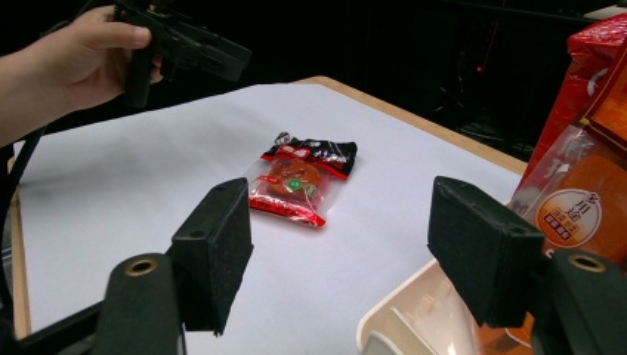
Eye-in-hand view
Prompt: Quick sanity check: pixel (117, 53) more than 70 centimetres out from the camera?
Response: no

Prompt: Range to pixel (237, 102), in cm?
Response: 57.7 centimetres

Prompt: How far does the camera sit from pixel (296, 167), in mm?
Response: 381 millimetres

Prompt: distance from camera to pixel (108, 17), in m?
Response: 0.312 metres

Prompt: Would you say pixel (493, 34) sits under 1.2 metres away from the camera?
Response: no

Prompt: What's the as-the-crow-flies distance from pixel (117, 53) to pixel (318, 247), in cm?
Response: 30.2 centimetres

